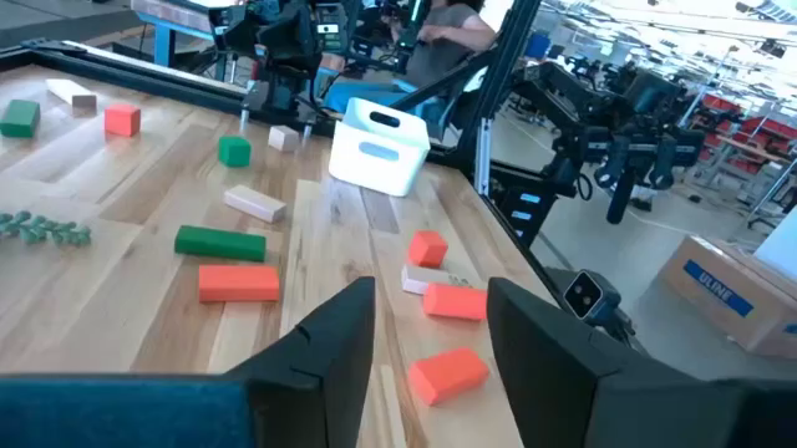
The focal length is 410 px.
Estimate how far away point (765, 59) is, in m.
3.353
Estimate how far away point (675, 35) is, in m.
3.588
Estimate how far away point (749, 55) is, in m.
3.402
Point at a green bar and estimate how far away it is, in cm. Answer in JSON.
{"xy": [203, 242], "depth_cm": 35.5}
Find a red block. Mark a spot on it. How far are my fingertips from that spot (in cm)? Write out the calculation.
Where the fingertips would meet: at (438, 298), depth ≈ 11.0 cm
Red block: at (446, 373), depth ≈ 30.8 cm
Ahead = object depth - fingertip depth = 30.8 - 11.0 = 19.8 cm
Right of the fingertips ≈ 2.5 cm
Down from the fingertips ≈ 9.3 cm
Distance = sqrt(ahead^2 + right^2 + down^2) = sqrt(19.8^2 + 2.5^2 + 9.3^2) = 22.0 cm
